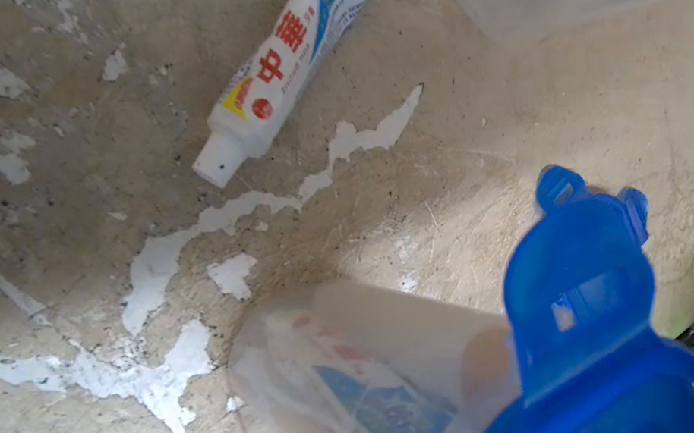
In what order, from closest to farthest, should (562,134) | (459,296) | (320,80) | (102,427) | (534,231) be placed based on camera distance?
(534,231) < (102,427) < (320,80) < (459,296) < (562,134)

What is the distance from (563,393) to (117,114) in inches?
6.28

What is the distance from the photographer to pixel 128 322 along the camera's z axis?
0.612ft

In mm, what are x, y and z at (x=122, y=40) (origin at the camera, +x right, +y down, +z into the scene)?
(-64, -48, 186)

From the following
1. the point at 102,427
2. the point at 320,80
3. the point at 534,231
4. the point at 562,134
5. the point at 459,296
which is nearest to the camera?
the point at 534,231

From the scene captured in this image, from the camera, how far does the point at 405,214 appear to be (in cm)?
22.8

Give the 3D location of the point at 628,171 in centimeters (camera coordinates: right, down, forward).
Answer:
(17.5, -2.8, 29.4)

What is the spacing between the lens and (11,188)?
6.89 inches

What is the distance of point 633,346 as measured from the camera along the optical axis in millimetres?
80

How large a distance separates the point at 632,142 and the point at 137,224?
0.270 meters

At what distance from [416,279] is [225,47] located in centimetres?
11.1

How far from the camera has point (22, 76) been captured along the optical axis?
0.578 ft

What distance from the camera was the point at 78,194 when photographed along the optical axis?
18.1 cm

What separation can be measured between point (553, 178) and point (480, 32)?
0.080 meters

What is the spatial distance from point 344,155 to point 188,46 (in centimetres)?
6.1

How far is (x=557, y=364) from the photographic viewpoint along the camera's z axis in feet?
0.245

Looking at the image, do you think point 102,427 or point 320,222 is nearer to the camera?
point 102,427

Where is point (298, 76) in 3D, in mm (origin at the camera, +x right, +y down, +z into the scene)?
(-14, -43, 190)

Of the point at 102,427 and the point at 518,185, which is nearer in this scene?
the point at 102,427

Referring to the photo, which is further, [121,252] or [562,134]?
[562,134]

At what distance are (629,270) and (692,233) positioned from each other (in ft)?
1.068

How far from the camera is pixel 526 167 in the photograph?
0.258 m

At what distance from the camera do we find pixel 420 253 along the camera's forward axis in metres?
0.232
